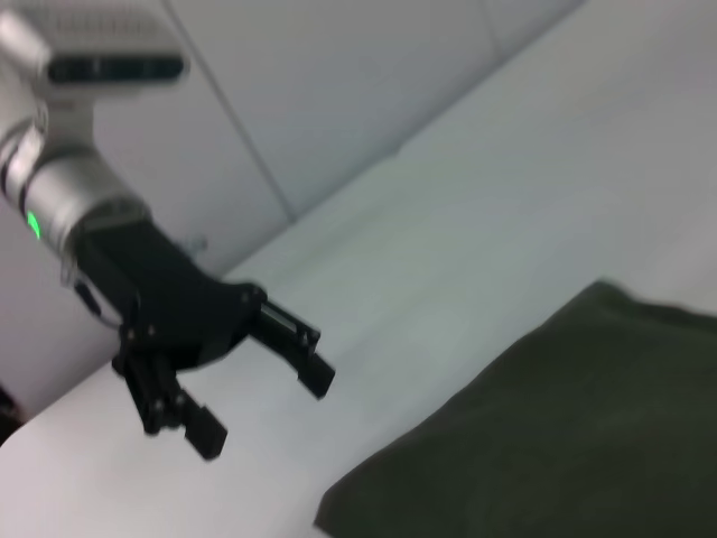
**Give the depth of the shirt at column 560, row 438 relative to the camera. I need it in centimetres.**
39.4 cm

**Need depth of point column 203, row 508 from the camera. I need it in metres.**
0.506 m

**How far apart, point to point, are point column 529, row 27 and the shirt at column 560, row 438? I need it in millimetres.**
775 mm

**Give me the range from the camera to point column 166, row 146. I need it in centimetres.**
81.5 cm

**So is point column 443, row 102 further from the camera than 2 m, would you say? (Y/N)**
N

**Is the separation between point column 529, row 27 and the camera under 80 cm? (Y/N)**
N

